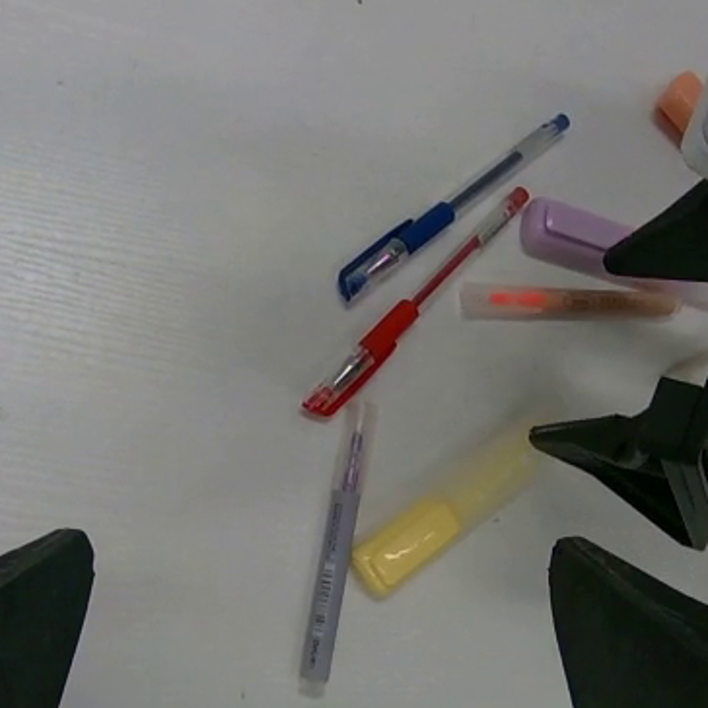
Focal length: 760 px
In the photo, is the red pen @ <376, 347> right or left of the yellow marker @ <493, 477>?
left
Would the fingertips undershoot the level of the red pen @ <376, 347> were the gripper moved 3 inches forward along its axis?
yes
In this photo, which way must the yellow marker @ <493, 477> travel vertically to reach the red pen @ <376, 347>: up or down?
up
